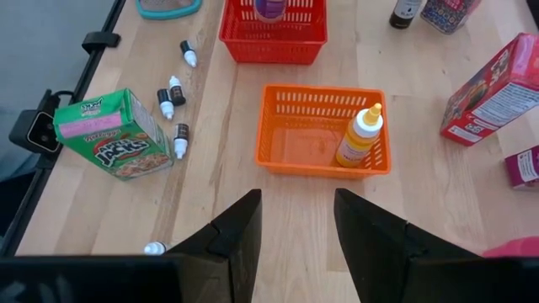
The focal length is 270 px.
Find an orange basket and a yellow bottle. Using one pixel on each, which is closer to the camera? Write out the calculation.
Orange basket: pixel (307, 113), depth: about 38.3 cm
Yellow bottle: pixel (365, 124), depth: about 27.6 cm
Compare the depths: 27.6 < 38.3
Closer to the camera: yellow bottle
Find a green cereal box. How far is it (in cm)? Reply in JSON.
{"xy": [107, 129], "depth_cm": 26.1}
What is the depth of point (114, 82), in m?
0.428
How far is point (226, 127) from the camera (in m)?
0.390
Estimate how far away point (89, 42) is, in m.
0.452
